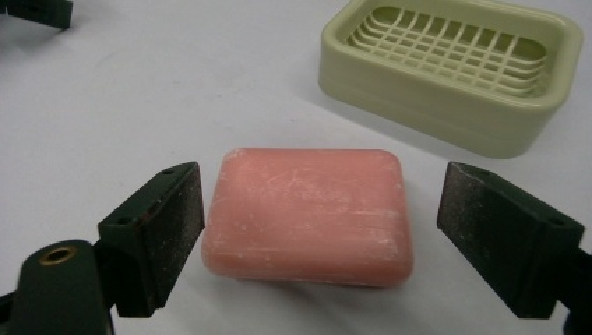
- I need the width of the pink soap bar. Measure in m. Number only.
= 0.052
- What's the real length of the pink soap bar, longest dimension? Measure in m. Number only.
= 0.074
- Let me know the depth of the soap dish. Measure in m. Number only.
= 0.170
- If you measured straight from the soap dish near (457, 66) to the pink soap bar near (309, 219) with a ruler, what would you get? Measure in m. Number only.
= 0.129
